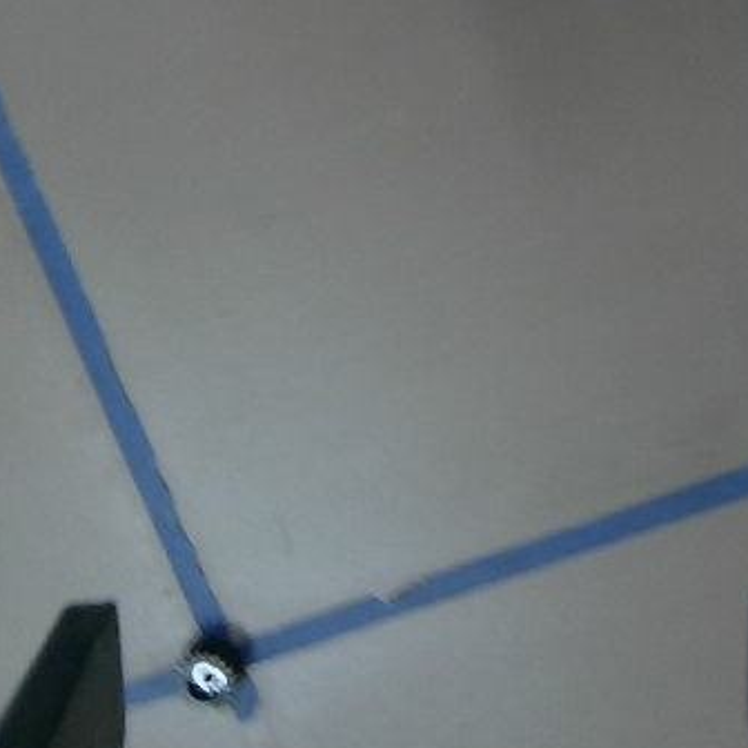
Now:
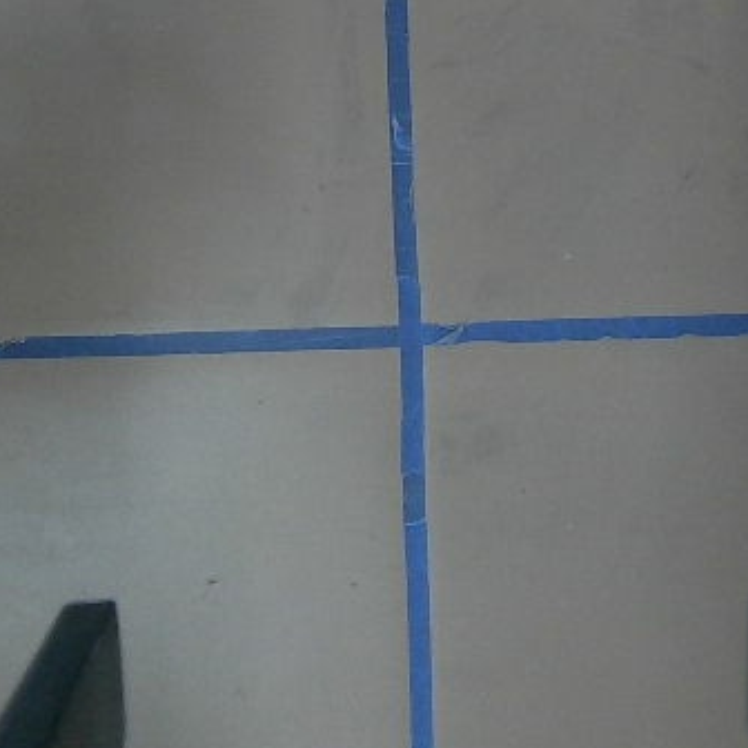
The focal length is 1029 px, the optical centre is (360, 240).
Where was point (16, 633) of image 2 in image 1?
out of view
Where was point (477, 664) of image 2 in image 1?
out of view
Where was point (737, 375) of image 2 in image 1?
out of view
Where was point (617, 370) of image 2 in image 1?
out of view
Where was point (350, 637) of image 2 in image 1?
out of view
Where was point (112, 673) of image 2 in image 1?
on the gripper
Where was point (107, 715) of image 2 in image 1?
on the gripper
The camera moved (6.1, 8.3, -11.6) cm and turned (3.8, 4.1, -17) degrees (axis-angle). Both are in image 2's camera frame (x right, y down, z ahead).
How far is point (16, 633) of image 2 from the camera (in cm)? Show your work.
Same point in image 1: out of view, so can't triangulate
Estimated depth ≈ 47.4 cm
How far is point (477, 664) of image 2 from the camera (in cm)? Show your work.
Same point in image 1: out of view, so can't triangulate
Estimated depth ≈ 46.6 cm
